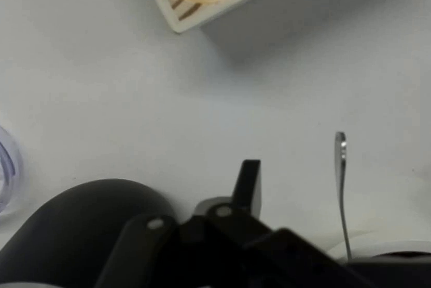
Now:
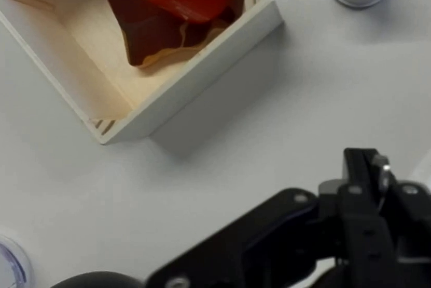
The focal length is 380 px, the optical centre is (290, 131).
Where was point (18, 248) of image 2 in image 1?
[4, 134]
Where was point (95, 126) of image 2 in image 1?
[171, 5]
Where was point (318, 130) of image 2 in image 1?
[404, 64]
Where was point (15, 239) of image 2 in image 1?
[0, 122]
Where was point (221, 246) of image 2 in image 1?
on the gripper
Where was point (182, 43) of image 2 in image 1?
out of view
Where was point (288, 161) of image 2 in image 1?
[361, 93]
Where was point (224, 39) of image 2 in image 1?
out of view
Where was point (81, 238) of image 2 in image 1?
[92, 136]
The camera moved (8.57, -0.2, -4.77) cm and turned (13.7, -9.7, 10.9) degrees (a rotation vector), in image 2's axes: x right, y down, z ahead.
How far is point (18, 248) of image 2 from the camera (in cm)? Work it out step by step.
Match in image 1: (4, 134)
Lens distortion: small
Corrected for the turn = (4, 134) rotated by (-13.7, 9.7, -10.9) degrees = (97, 267)
Shift in x = 97 - 18 = 79 px
Pixels from centre = 97 - 290 = -193 px
Depth = (focal length × move right - pixels from centre × move ahead) / shift = (380 × 8.57 - (-193) × (-4.77)) / 79 = (3256.6 - 920.61) / 79 = 2335.99 / 79 = 29.6 cm
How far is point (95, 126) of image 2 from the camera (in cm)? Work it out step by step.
Match in image 1: (171, 5)
Lens distortion: small
Corrected for the turn = (171, 5) rotated by (-13.7, 9.7, -10.9) degrees = (231, 119)
Shift in x = 231 - 95 = 136 px
Pixels from centre = 231 - 290 = -59 px
Depth = (focal length × move right - pixels from centre × move ahead) / shift = (380 × 8.57 - (-59) × (-4.77)) / 136 = (3256.6 - 281.43) / 136 = 2975.17 / 136 = 21.9 cm
